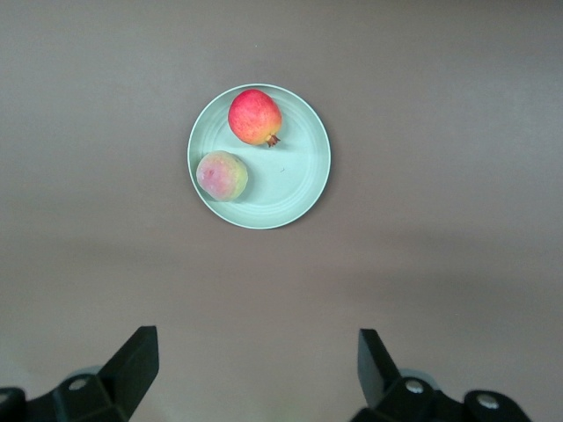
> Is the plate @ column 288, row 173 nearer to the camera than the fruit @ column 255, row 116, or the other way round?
the fruit
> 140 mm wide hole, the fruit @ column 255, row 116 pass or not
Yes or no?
yes
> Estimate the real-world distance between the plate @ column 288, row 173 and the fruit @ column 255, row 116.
about 118 mm
